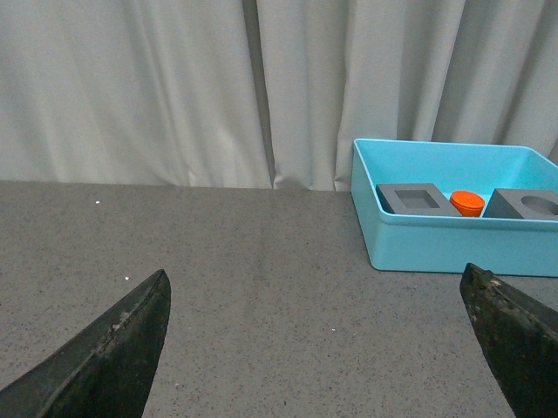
Side of the light-blue plastic bin at pixel <404, 243> with respect to the end effector: left or right?
Right.
would 0.2 m of forward travel leave the gripper short of the light-blue plastic bin at pixel <404, 243>
Write 1 for yes and 0 for no.
1
